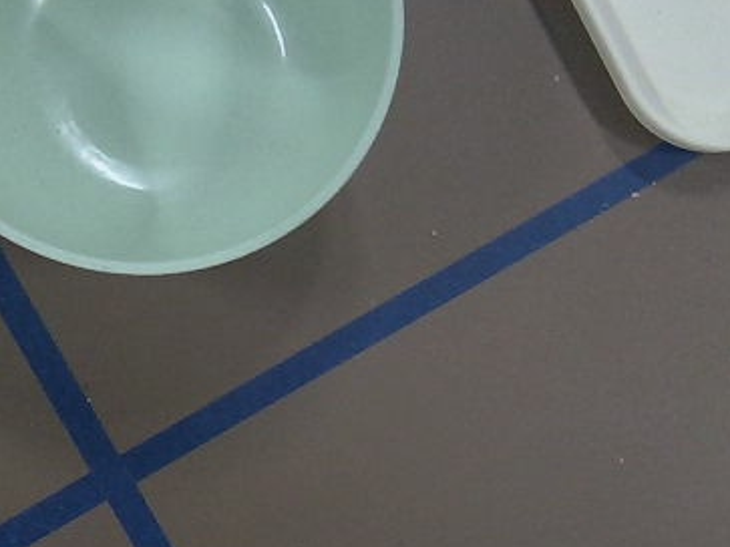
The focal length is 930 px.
Is the separation between the point at (272, 31) and the camera under 20in? True or false?

true

From where this photo was taken, how far away is the point at (718, 352)? Tell me briefly.

Roughly 12.3in from the viewpoint.

is the point at (479, 288) further away than 20in from cam
True or false?

false

